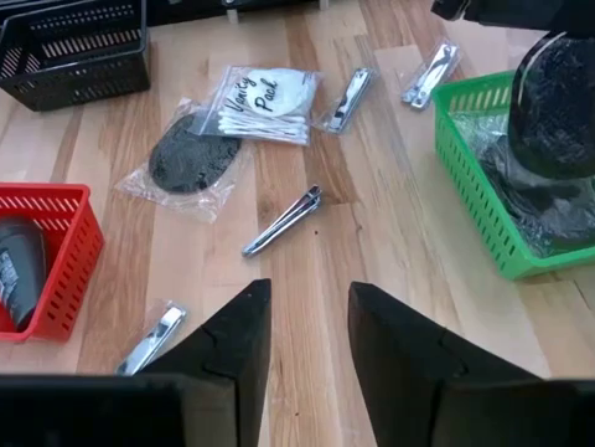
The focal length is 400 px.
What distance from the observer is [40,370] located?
27.0cm

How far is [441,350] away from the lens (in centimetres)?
6.8

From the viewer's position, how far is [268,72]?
0.381 metres

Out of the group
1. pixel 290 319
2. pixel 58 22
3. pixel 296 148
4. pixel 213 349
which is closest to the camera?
pixel 213 349

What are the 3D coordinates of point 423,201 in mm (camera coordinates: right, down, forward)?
(98, -17, 324)

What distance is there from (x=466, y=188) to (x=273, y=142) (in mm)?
166

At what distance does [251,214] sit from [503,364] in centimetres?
27.4

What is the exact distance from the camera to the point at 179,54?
1.461ft

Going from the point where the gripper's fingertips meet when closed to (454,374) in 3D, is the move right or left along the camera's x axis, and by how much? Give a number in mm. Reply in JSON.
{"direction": "right", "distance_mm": 20}

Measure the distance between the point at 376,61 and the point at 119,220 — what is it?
0.963 ft

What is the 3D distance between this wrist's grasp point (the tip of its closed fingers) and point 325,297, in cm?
18.2

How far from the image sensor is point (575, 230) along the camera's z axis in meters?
0.263

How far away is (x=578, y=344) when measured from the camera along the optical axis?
26.2 centimetres

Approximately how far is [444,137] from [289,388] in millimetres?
214

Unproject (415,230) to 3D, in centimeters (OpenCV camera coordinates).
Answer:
(8.9, 0.5, 31.1)

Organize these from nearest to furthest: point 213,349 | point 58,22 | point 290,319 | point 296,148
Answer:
point 213,349 → point 290,319 → point 296,148 → point 58,22

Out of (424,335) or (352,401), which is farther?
(352,401)

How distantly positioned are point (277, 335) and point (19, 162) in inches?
12.20

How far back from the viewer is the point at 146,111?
40.0 cm

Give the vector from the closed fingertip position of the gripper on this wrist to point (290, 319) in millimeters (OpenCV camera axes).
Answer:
(-9, 48, 171)

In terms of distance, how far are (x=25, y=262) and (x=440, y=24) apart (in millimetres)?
450

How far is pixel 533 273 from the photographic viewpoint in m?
0.271

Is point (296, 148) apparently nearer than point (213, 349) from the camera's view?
No

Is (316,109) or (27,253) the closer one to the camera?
(27,253)

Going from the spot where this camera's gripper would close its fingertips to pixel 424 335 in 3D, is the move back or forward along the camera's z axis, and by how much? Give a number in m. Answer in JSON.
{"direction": "back", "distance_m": 0.036}

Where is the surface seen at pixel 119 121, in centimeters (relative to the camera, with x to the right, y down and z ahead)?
(-18.0, -10.4, 39.6)

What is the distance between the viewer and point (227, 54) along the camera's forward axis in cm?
43.9
